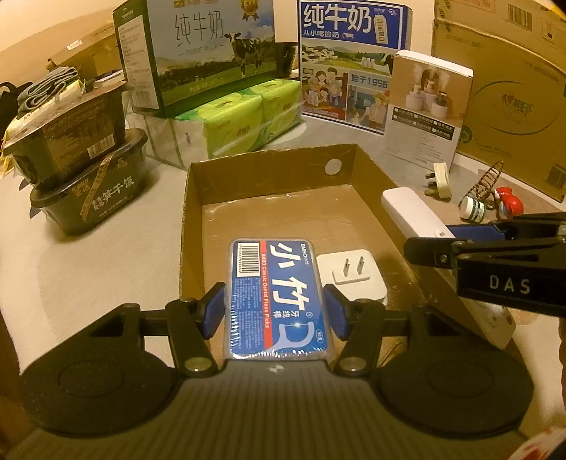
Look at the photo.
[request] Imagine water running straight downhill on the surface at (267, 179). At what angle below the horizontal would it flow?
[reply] 88 degrees
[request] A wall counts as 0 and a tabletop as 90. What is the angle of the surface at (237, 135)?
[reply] 4 degrees
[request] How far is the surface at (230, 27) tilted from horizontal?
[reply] 90 degrees
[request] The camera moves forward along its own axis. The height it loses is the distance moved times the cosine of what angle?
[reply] 46 degrees
